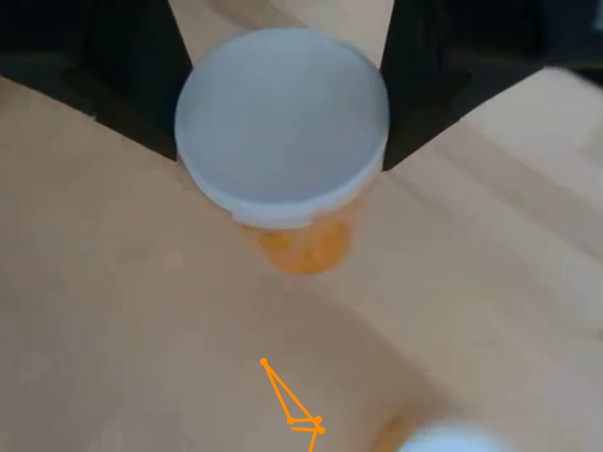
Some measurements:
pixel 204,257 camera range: 20 centimetres.
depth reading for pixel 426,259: 19 centimetres.
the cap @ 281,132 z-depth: 8 centimetres.
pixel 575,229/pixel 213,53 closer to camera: Pixel 213,53.
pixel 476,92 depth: 6 centimetres.
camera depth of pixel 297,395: 17 centimetres.
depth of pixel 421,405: 17 centimetres.
